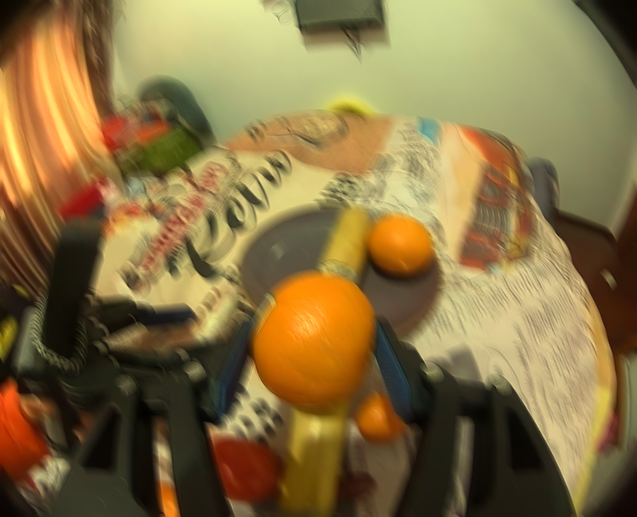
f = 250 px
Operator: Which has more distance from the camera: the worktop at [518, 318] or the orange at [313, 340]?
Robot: the worktop
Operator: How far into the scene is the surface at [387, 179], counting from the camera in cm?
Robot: Roughly 34 cm from the viewpoint.
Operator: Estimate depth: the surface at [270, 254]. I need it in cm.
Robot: I'd estimate 25 cm.
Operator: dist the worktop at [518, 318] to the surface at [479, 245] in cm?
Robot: 10 cm or so.
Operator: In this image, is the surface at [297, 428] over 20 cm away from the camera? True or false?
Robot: False.
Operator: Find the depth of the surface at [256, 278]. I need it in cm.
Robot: Its depth is about 22 cm.
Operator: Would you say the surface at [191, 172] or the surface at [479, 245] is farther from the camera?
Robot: I think the surface at [191, 172].
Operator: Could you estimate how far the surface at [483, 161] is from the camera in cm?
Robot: The depth is 31 cm.
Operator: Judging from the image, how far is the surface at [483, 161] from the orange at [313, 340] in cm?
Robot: I'd say 41 cm.
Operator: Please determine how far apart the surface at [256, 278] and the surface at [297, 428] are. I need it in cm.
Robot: Straight line: 14 cm.
